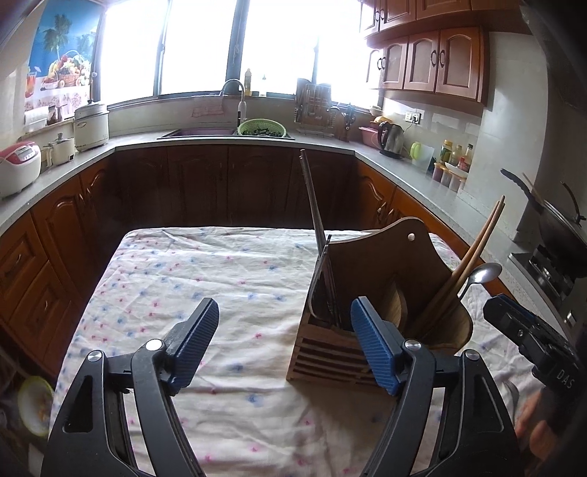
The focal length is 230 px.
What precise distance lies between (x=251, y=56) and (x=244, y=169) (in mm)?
1122

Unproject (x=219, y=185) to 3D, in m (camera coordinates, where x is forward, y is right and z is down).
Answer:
(1.239, -0.360, -0.319)

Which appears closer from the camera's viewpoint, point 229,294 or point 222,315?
point 222,315

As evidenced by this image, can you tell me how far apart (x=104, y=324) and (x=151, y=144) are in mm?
1138

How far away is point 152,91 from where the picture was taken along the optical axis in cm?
139.2

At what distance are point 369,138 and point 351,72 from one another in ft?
2.360

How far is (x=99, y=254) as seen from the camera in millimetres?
944

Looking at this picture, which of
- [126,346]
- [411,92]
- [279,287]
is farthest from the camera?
[411,92]

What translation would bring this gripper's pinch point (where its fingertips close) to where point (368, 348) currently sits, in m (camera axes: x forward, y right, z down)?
(-0.043, 0.038, 0.013)

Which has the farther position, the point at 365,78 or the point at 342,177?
the point at 365,78

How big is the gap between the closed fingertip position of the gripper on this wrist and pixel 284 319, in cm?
17.1

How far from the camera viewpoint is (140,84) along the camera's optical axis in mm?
1322

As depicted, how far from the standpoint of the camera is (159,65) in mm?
1262

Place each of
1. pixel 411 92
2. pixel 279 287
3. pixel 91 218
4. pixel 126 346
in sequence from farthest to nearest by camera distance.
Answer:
pixel 411 92, pixel 91 218, pixel 279 287, pixel 126 346

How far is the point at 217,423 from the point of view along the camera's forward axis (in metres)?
0.163

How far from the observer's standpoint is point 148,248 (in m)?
0.375

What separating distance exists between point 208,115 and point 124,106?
0.800 m

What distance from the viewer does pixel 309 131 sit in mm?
1467

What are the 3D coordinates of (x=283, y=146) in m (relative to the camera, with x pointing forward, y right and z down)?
(1.146, 0.005, -0.508)

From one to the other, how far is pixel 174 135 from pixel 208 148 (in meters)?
0.422

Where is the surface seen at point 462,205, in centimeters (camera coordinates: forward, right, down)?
(69.5, 72.7, -14.2)

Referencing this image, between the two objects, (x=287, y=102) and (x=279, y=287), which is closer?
(x=279, y=287)

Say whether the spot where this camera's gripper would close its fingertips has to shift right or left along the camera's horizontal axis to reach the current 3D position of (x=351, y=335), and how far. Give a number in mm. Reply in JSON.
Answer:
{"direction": "right", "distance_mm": 51}

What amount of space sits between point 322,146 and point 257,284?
1053mm

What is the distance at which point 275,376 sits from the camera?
21.9cm

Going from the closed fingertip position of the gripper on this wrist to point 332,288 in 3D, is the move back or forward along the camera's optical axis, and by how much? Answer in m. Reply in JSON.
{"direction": "forward", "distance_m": 0.053}

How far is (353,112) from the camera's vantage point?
136.9 centimetres
